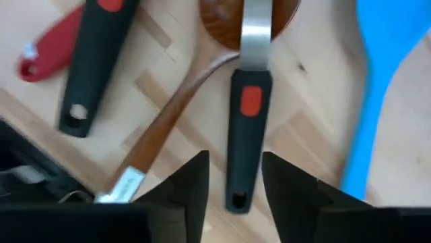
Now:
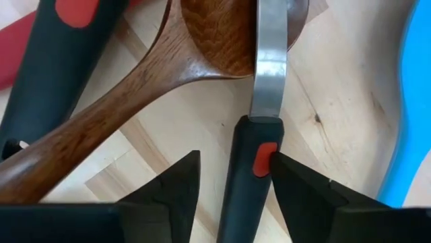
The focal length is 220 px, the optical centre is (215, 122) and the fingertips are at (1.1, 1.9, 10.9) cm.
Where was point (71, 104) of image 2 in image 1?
[110, 74]
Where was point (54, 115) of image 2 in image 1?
[99, 83]
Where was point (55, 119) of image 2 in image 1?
[100, 86]
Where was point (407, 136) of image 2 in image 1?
[373, 70]
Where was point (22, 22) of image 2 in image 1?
[72, 16]
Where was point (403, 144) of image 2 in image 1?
[371, 76]
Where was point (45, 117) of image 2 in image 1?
[93, 85]
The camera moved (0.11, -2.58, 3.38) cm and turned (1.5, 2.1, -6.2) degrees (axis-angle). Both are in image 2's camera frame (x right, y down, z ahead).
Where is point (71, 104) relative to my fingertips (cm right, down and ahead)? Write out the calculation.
In image 1: (110, 74)
Lens distortion: small
With the camera's turn undone = (110, 74) rotated by (-1.5, -2.1, 6.2) degrees = (106, 68)
Shift in y = 68 - 104 = -36 px
Pixels from centre = 68 - 122 = -54 px
Depth = (focal length * move down - pixels from centre * move ahead) / shift = (220 * (-2.58) - (-54) * 3.38) / (-36) = (-567.6 - (-182.52)) / (-36) = -385.08 / (-36) = 10.7 cm
Right of the camera = (x - centre x) * depth / focal length = (71 - 215) * 10.7 / 220 = -7.0 cm
Down from the camera = (y - centre y) * depth / focal length = (104 - 122) * 10.7 / 220 = -0.9 cm
Offset = (right, down, depth) - fingertips = (-7.0, -0.9, 10.7) - (1.1, 1.9, 10.9) = (-8.1, -2.8, -0.2) cm
If I closed now, would that point be between the fingertips? no
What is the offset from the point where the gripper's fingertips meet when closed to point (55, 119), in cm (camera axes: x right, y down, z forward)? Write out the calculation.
In image 1: (100, 86)
Lens distortion: small
With the camera's turn undone = (100, 86) rotated by (-1.5, -2.1, 6.2) degrees = (94, 78)
Shift in y = 78 - 119 = -41 px
Pixels from centre = 78 - 122 = -44 px
Depth = (focal length * move down - pixels from centre * move ahead) / shift = (220 * (-2.58) - (-44) * 3.38) / (-41) = (-567.6 - (-148.72)) / (-41) = -418.88 / (-41) = 10.2 cm
Right of the camera = (x - centre x) * depth / focal length = (55 - 215) * 10.2 / 220 = -7.4 cm
Down from the camera = (y - centre y) * depth / focal length = (119 - 122) * 10.2 / 220 = -0.1 cm
Offset = (right, down, depth) - fingertips = (-7.4, -0.1, 10.2) - (1.1, 1.9, 10.9) = (-8.5, -2.0, -0.7) cm
If I closed now, would that point be between the fingertips? no
